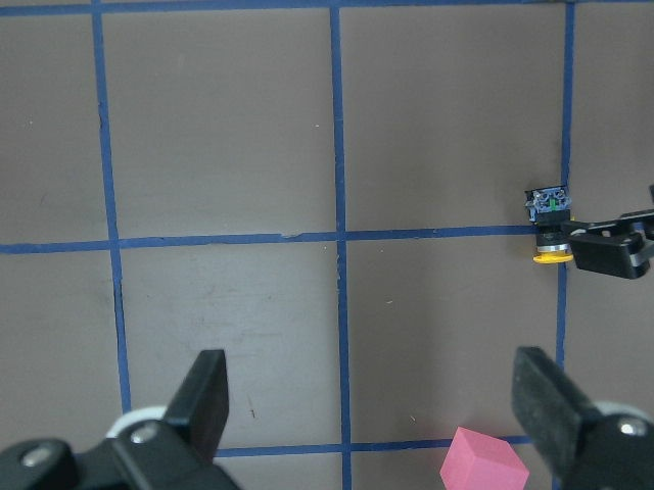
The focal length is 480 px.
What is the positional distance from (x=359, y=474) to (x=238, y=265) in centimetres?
26.9

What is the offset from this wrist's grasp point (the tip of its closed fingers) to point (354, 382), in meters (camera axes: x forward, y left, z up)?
(0.362, -0.009, -0.113)

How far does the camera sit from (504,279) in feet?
1.686

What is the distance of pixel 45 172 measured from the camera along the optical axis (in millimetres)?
487

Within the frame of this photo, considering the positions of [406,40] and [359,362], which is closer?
[406,40]

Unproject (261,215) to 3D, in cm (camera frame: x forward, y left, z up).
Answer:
(49.9, 7.7, 2.9)

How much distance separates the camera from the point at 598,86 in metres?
0.495

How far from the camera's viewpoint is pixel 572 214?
1.671ft

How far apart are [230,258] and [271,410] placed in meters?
0.173

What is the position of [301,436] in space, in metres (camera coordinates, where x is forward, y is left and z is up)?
(0.526, 0.037, -0.213)

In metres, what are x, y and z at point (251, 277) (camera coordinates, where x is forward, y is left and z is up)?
(0.505, 0.088, -0.035)

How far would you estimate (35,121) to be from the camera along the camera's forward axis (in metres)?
0.481

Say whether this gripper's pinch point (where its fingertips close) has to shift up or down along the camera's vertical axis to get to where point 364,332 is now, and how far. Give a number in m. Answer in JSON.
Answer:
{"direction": "down", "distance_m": 0.057}

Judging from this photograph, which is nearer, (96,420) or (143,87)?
(143,87)

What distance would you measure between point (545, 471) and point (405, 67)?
18.57 inches

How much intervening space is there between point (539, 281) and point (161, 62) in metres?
0.454

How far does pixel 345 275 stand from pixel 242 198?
135 mm

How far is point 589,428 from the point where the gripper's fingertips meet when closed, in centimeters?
7.0

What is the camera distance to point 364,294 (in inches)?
20.12

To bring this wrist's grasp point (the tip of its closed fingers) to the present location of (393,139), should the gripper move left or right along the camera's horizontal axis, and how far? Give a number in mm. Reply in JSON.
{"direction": "right", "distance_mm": 49}

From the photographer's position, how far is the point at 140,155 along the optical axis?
488mm

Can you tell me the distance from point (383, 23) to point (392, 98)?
0.074 m

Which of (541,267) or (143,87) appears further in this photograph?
(541,267)

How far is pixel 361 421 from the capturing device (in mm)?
526

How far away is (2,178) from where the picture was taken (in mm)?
486
